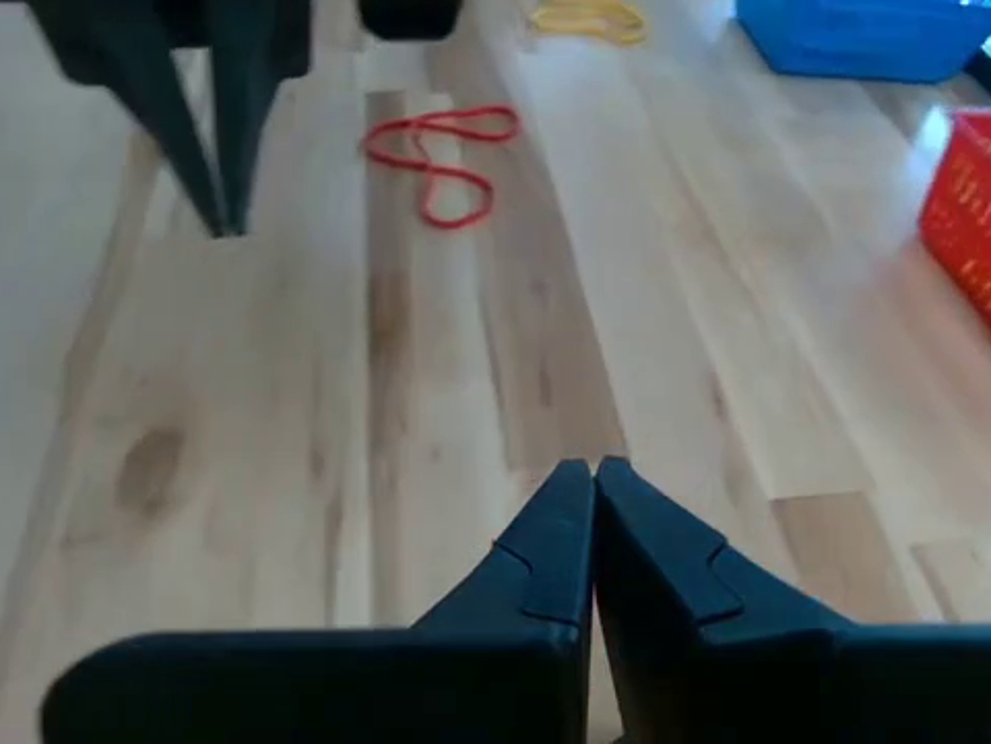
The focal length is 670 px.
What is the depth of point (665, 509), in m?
0.084
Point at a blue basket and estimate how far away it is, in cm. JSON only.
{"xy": [882, 40], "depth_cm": 40.9}
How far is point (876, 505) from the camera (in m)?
0.233
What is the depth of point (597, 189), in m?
0.323
